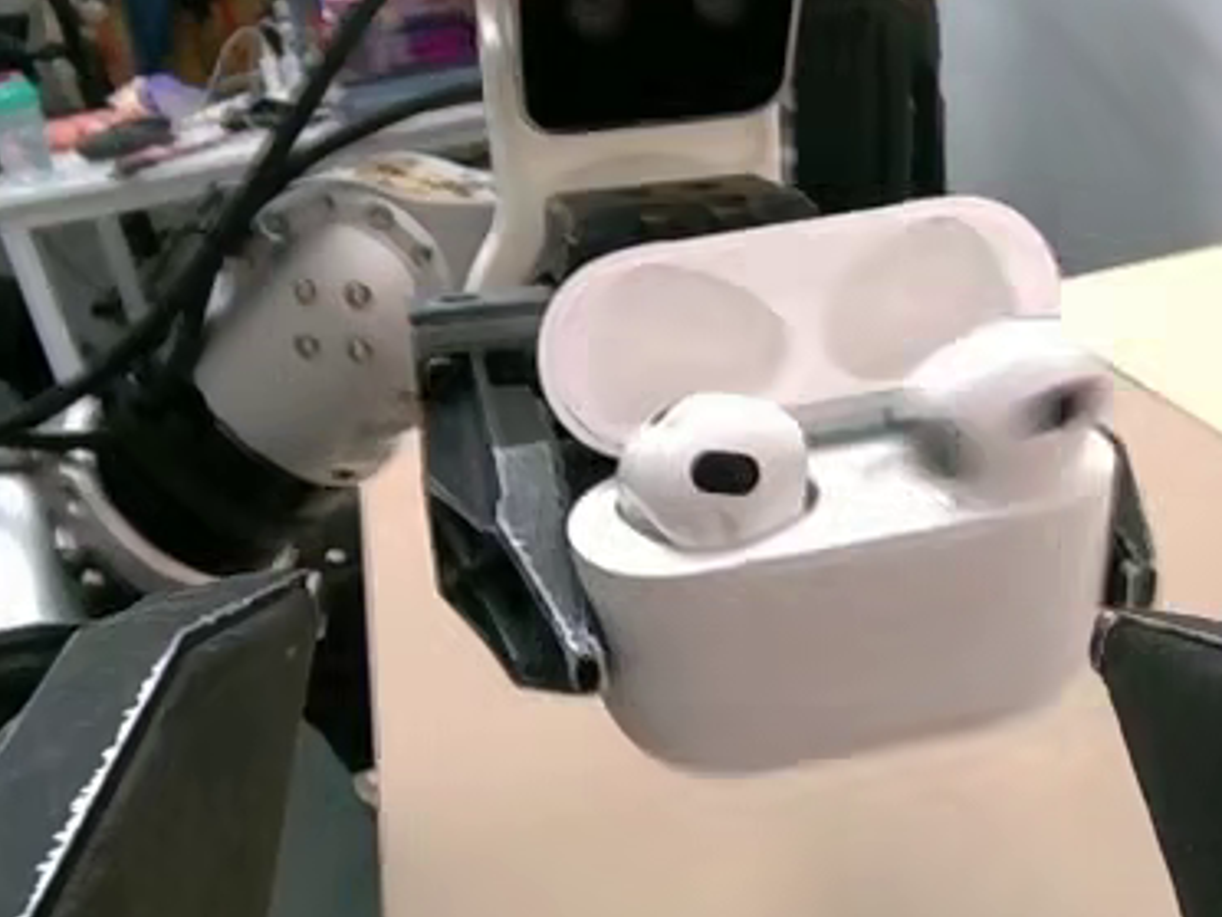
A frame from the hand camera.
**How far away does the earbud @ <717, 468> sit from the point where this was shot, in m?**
Approximately 0.118 meters.

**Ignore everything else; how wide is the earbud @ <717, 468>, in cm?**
About 1.7 centimeters across.

